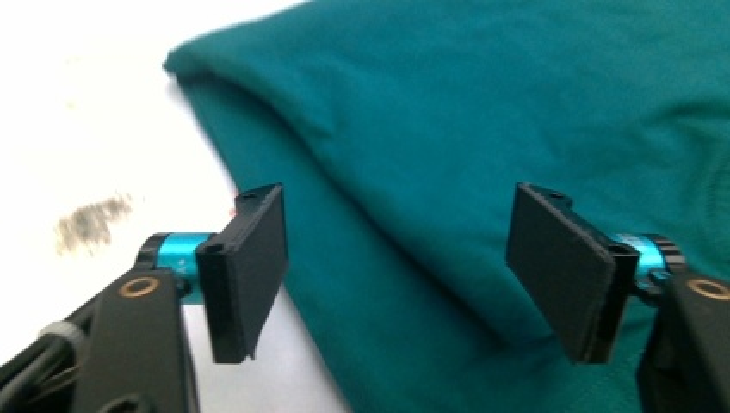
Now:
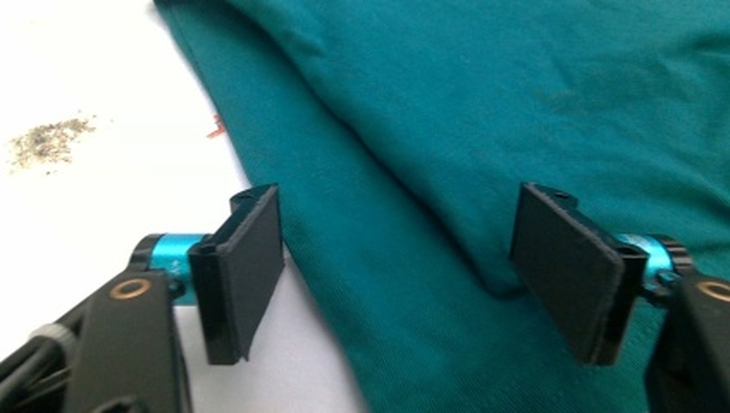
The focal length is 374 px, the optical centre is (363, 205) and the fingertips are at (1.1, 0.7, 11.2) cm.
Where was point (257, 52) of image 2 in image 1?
[275, 136]
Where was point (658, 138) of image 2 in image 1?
[640, 205]
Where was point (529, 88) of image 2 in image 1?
[519, 161]
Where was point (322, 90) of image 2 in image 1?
[333, 171]
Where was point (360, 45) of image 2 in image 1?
[365, 128]
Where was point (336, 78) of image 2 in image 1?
[345, 160]
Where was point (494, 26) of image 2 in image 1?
[486, 101]
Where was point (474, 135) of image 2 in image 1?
[471, 207]
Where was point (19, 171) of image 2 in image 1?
[66, 253]
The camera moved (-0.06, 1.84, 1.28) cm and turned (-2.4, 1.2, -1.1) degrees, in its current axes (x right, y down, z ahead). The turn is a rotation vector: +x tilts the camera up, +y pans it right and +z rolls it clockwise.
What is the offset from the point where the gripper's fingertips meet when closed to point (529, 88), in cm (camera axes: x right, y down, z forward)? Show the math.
Same point in image 1: (519, 161)
Lens distortion: small
With the camera's turn undone = (519, 161) rotated by (2.4, -1.2, 1.1) degrees = (512, 148)
Parallax in y = 148 - 88 = 60 px
Pixels from centre = 148 - 205 = -57 px
Depth = (focal length * move down - pixels from centre * move ahead) / parallax = (374 * 1.84 - (-57) * 1.28) / 60 = (688.16 - (-72.96)) / 60 = 761.12 / 60 = 12.7 cm
Right of the camera = (x - centre x) * depth / focal length = (529 - 363) * 12.7 / 374 = 5.6 cm
Down from the camera = (y - centre y) * depth / focal length = (88 - 205) * 12.7 / 374 = -4.0 cm
From the fingertips = (right, down, depth) - fingertips = (5.6, -4.0, 12.7) - (1.1, 0.7, 11.2) = (4.5, -4.7, 1.5) cm
Is that point where the fingertips would close? no
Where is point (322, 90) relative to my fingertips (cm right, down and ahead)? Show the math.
Same point in image 1: (333, 171)
Lens distortion: small
With the camera's turn undone = (333, 171) rotated by (2.4, -1.2, 1.1) degrees = (326, 154)
Parallax in y = 154 - 90 = 64 px
Pixels from centre = 154 - 205 = -51 px
Depth = (focal length * move down - pixels from centre * move ahead) / parallax = (374 * 1.84 - (-51) * 1.28) / 64 = (688.16 - (-65.28)) / 64 = 753.44 / 64 = 11.8 cm
Right of the camera = (x - centre x) * depth / focal length = (322 - 363) * 11.8 / 374 = -1.3 cm
Down from the camera = (y - centre y) * depth / focal length = (90 - 205) * 11.8 / 374 = -3.6 cm
From the fingertips = (right, down, depth) - fingertips = (-1.3, -3.6, 11.8) - (1.1, 0.7, 11.2) = (-2.4, -4.3, 0.6) cm
Is that point where the fingertips would close? no
